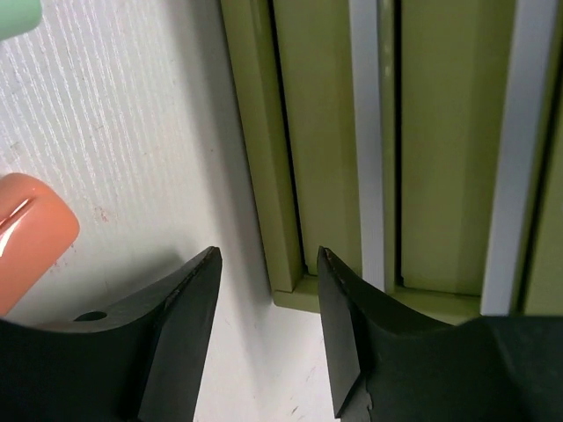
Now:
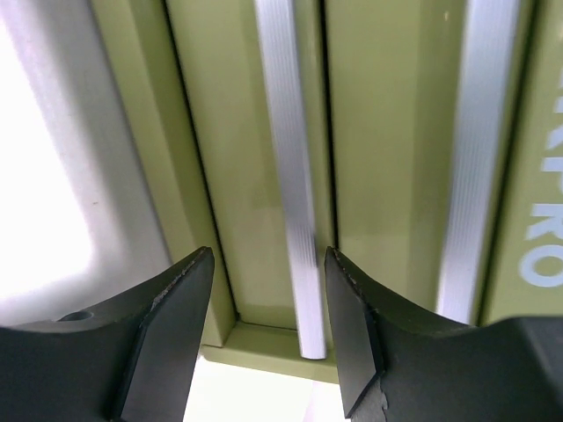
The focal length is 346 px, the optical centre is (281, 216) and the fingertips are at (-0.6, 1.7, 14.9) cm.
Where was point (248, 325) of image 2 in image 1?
[313, 277]
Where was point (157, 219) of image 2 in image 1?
[249, 179]
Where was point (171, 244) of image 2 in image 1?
[259, 200]
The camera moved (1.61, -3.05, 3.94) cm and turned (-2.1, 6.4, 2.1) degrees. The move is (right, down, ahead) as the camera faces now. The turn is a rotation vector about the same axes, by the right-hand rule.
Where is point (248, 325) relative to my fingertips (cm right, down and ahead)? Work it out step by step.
Match in image 1: (313, 277)
Lens distortion: small
Without the rotation = (313, 277) rotated by (2.1, -6.4, -2.1) degrees = (276, 263)
Parallax in y = 263 - 325 = -62 px
Pixels from centre = 263 - 216 = 47 px
Depth = (focal length * move down - pixels from centre * move ahead) / parallax = (346 * (-3.05) - 47 * 3.94) / (-62) = (-1055.3 - 185.18) / (-62) = -1240.48 / (-62) = 20.0 cm
Right of the camera = (x - centre x) * depth / focal length = (248 - 281) * 20.0 / 346 = -1.9 cm
Down from the camera = (y - centre y) * depth / focal length = (325 - 216) * 20.0 / 346 = 6.3 cm
Offset = (right, down, depth) - fingertips = (-1.9, 6.3, 20.0) - (-0.6, 1.7, 14.9) = (-1.3, 4.6, 5.1) cm
Would the fingertips close on that exact spot? no
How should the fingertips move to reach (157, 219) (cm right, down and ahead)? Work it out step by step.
Match in image 1: (249, 179)
Lens distortion: small
Without the rotation = (249, 179) rotated by (2.1, -6.4, -2.1) degrees = (208, 167)
Parallax in y = 167 - 219 = -52 px
Pixels from centre = 167 - 216 = -49 px
Depth = (focal length * move down - pixels from centre * move ahead) / parallax = (346 * (-3.05) - (-49) * 3.94) / (-52) = (-1055.3 - (-193.06)) / (-52) = -862.24 / (-52) = 16.6 cm
Right of the camera = (x - centre x) * depth / focal length = (157 - 281) * 16.6 / 346 = -5.9 cm
Down from the camera = (y - centre y) * depth / focal length = (219 - 216) * 16.6 / 346 = 0.1 cm
Offset = (right, down, depth) - fingertips = (-5.9, 0.1, 16.6) - (-0.6, 1.7, 14.9) = (-5.3, -1.6, 1.7) cm
Would the fingertips close on that exact spot? no
